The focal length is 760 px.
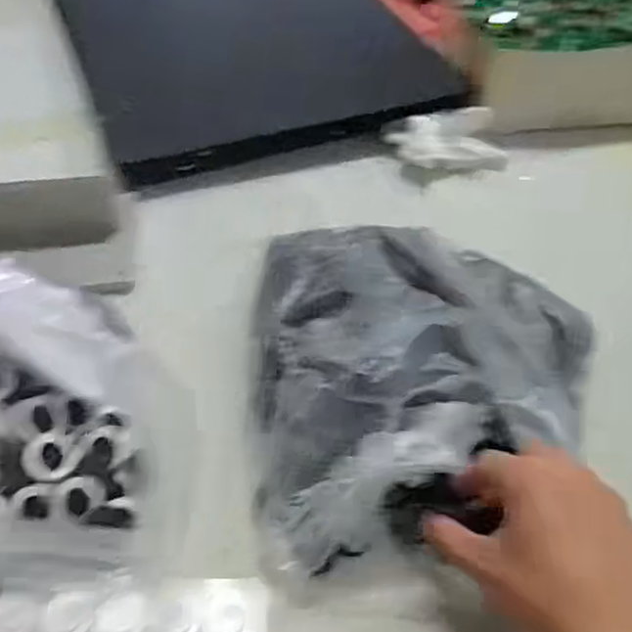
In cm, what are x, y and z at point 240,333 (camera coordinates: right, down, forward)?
(-5.8, 1.3, 57.6)

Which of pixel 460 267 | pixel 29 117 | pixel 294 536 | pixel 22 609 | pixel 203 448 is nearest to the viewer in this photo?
pixel 22 609

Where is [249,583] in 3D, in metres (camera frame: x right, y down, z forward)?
(-0.036, 0.146, 0.414)

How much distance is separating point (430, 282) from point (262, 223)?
18.7cm

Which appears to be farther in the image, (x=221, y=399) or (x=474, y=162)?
(x=474, y=162)

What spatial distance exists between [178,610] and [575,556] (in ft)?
0.68

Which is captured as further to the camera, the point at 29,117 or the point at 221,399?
the point at 29,117

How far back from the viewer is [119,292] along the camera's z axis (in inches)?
23.53

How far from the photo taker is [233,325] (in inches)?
22.92

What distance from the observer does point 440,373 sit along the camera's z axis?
1.620 ft

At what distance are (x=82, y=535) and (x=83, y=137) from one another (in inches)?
19.26

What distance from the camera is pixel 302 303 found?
542mm

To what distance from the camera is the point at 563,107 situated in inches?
30.97

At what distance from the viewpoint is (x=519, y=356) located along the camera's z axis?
51.5 cm

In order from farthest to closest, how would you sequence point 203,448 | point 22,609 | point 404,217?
point 404,217, point 203,448, point 22,609

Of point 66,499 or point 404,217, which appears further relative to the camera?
point 404,217

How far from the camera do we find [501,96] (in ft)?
2.45

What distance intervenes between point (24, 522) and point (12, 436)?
48 mm

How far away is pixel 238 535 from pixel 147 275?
25.0cm

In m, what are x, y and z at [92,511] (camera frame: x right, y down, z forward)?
(-0.126, 0.110, 0.426)

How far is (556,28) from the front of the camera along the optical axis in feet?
2.47

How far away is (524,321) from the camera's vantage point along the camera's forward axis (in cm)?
53.0

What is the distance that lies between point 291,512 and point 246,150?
1.356 feet
